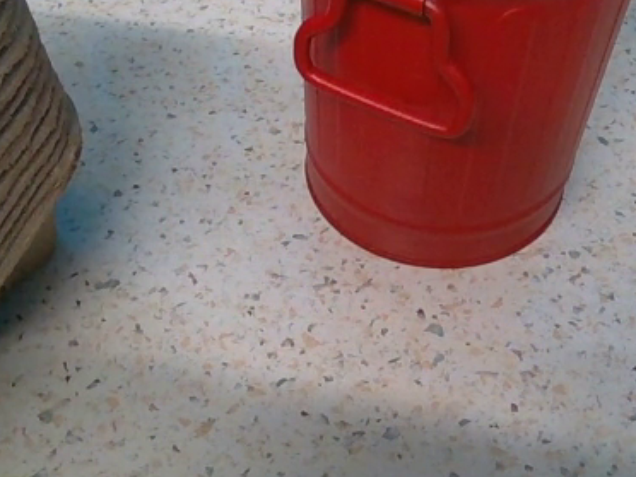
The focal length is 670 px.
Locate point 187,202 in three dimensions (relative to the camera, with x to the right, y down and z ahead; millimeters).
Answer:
(-44, -12, 232)

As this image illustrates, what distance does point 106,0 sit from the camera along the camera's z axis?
314mm

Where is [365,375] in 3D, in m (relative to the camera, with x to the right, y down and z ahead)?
(0.013, 0.039, 0.187)

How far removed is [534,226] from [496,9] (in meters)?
0.088

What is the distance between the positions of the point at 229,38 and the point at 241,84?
32 mm

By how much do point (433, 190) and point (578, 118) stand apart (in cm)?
4.6

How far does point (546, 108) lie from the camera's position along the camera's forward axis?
6.49 inches

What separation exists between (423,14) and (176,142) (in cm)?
13.6

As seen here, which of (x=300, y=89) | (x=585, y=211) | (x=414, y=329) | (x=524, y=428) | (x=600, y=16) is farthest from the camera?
(x=300, y=89)

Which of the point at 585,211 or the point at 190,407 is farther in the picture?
the point at 585,211

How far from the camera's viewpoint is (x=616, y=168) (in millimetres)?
235

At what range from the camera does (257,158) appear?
9.64 inches

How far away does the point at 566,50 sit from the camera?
6.00 inches

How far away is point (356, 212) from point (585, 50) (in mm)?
80

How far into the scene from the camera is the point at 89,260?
8.59 inches

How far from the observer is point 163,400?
0.186 m

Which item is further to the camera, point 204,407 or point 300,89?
point 300,89

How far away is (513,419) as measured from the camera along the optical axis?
17.6 cm

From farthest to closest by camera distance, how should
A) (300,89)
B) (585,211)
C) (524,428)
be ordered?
(300,89) > (585,211) > (524,428)

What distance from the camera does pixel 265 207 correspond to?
22.9cm

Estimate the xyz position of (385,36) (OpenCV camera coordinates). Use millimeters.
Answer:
(15, -45, 149)

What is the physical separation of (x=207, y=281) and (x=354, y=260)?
0.046 m

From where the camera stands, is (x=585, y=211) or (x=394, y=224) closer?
(x=394, y=224)
